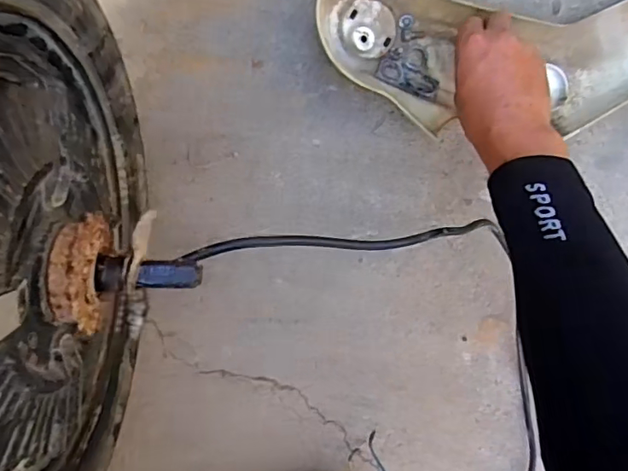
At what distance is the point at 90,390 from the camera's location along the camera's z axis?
390 mm

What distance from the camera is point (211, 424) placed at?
1.690 ft

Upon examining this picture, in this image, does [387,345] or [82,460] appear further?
[387,345]

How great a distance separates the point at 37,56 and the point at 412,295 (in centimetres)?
37.2

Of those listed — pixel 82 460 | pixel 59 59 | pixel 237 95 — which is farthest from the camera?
pixel 237 95

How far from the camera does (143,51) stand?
18.89 inches

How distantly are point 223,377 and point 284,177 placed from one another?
198 millimetres

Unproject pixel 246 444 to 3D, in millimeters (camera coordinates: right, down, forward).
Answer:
(-65, 200, 518)

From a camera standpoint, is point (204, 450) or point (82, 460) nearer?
point (82, 460)

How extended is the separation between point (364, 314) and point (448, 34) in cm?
28.3

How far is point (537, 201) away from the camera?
0.346 m

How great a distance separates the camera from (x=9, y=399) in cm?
25.0

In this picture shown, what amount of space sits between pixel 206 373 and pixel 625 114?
0.488 meters

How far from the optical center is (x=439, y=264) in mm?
519

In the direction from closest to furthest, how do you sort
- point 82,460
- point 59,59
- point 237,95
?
point 59,59, point 82,460, point 237,95

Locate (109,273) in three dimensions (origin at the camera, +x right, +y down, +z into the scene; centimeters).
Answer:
(-11.0, 2.0, 28.9)

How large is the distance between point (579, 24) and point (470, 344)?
33.6cm

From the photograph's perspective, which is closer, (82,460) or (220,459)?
(82,460)

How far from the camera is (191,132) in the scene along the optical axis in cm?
48.9

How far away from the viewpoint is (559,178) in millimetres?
360

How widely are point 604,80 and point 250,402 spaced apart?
18.49 inches

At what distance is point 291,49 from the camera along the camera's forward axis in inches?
19.34

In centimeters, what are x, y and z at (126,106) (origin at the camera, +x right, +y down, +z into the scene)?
(-14.0, -9.7, 39.8)
